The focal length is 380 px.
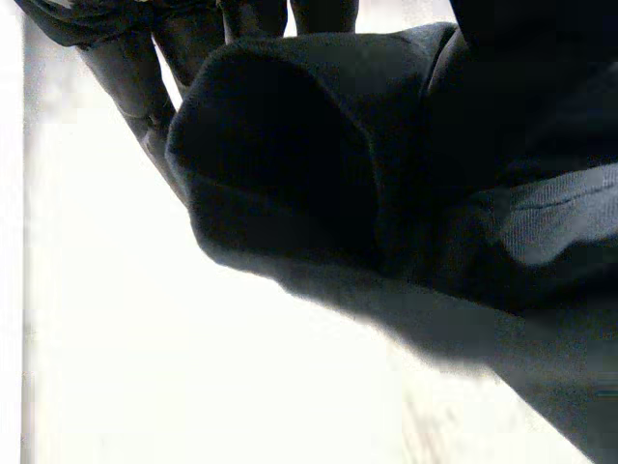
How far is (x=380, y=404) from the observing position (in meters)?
0.622

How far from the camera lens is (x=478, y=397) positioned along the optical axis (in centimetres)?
63.1

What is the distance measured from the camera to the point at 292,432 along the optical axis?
60.8 centimetres

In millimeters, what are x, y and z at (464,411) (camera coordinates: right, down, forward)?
(256, 291, 621)

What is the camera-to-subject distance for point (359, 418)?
2.017ft

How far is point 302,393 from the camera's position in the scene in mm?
625

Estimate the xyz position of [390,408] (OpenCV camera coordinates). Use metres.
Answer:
(0.133, 0.285, 0.620)

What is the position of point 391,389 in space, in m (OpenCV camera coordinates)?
(0.136, 0.257, 0.630)

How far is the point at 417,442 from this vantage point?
0.603m

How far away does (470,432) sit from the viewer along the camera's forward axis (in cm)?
60.9

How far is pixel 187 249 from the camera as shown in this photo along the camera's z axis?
70.1 centimetres

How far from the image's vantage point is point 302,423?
2.007 ft
